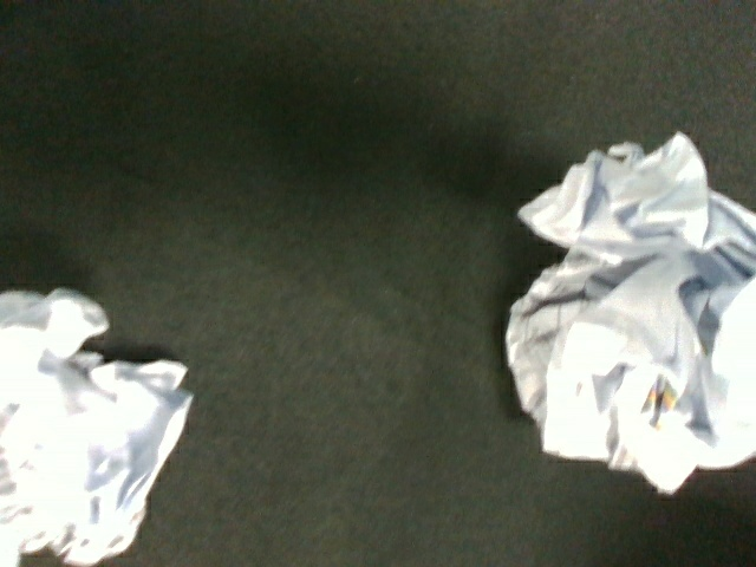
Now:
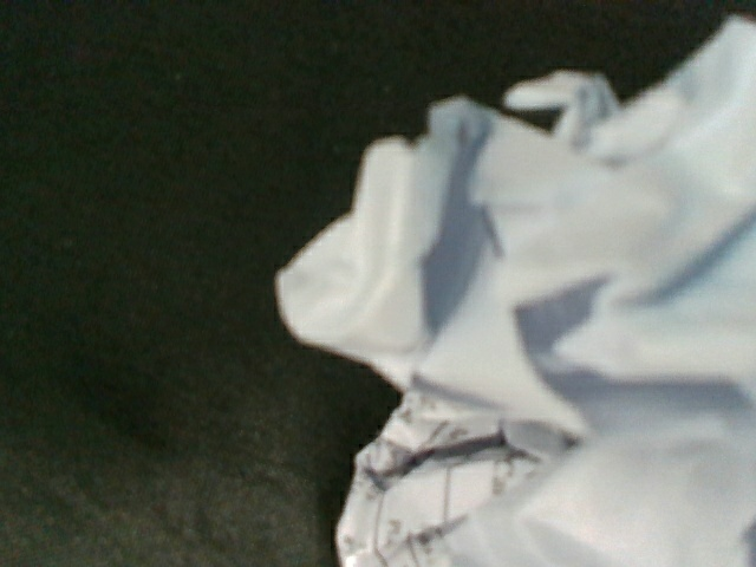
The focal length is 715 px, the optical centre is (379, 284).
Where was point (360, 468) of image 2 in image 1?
[513, 312]
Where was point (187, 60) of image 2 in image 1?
[430, 116]
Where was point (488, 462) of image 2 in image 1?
[578, 302]
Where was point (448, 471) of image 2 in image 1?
[559, 307]
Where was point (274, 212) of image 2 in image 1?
[470, 190]
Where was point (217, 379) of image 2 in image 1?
[441, 270]
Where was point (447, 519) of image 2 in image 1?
[559, 325]
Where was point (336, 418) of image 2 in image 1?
[498, 290]
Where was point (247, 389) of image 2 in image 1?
[455, 275]
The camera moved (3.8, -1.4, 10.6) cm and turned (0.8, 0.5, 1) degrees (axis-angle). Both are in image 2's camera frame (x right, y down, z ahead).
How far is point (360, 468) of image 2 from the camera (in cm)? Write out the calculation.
In image 1: (513, 312)
Lens distortion: small
Without the rotation = (513, 312) rotated by (-0.8, -0.5, -1) degrees = (507, 320)
Parallax in y = 320 − 468 = -148 px
Pixels from centre = 320 − 284 = 36 px
Depth = (focal length × move down − pixels from centre × move ahead) / parallax = (715 × (-1.4) − 36 × 10.6) / (-148) = (-1001 − 381.6) / (-148) = -1382.6 / (-148) = 9.3 cm
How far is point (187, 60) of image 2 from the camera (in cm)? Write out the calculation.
In image 1: (430, 116)
Lens distortion: small
Without the rotation = (430, 116) rotated by (-0.8, -0.5, -1) degrees = (421, 126)
Parallax in x = 421 − 187 = 234 px
Pixels from centre = 421 − 379 = 42 px
Depth = (focal length × move right − pixels from centre × move ahead) / parallax = (715 × 3.8 − 42 × 10.6) / 234 = (2717 − 445.2) / 234 = 2271.8 / 234 = 9.7 cm
